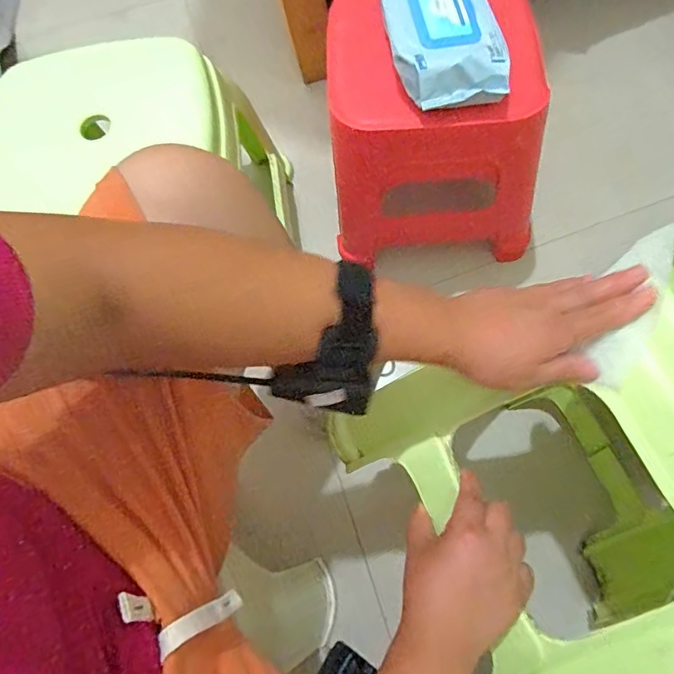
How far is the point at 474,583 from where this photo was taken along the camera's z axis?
1.123 ft

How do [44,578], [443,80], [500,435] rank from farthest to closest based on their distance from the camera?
[500,435]
[443,80]
[44,578]

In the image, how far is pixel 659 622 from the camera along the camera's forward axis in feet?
1.064

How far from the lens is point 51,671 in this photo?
314 mm

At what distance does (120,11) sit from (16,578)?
1215 mm

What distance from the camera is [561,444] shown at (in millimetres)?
675

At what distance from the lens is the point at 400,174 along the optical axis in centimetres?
61.6

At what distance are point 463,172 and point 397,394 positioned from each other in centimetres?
32.1

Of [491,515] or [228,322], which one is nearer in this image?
[228,322]

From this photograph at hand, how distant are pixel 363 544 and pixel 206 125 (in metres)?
0.582

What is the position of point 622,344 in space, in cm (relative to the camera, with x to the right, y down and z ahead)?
(20.0, 0.5, 33.7)

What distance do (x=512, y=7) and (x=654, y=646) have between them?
0.666m

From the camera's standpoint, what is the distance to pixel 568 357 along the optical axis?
0.343 m

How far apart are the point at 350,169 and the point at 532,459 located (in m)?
0.463

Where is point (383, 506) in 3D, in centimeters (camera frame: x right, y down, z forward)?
(6.8, 23.6, 72.5)

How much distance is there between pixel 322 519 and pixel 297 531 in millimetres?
39

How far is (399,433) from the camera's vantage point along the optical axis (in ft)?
1.491

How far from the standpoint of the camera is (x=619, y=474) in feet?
2.046

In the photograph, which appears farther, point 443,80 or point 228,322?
point 443,80

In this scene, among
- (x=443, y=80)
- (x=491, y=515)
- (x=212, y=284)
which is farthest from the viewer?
(x=443, y=80)

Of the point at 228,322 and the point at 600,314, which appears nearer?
the point at 228,322

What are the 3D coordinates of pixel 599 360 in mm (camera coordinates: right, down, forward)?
(186, 16, 343)

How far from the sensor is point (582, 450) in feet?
2.150
